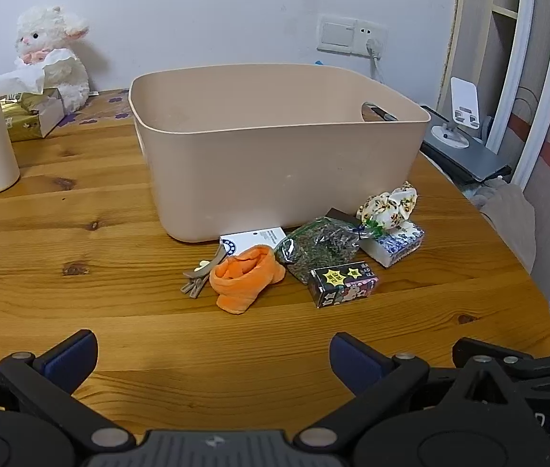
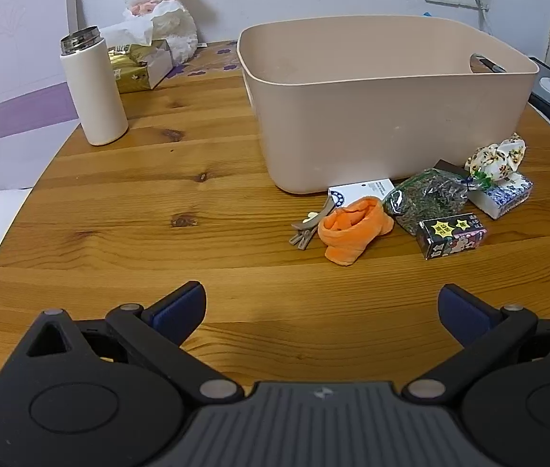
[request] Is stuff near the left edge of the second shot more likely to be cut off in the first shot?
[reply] Yes.
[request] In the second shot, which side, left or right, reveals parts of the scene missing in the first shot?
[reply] Left.
